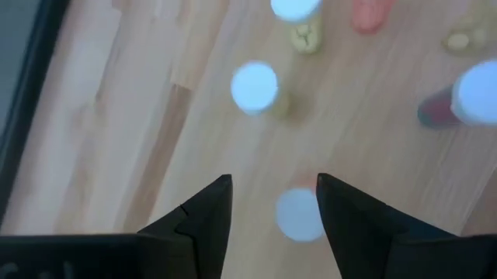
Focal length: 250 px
Taking the point where the gripper's fingers meet when closed as the origin, give the x, y, z location of the small white-capped bottle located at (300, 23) in millimetres along the camera axes, x right, y down, z forward. -> (17, -84, 28)
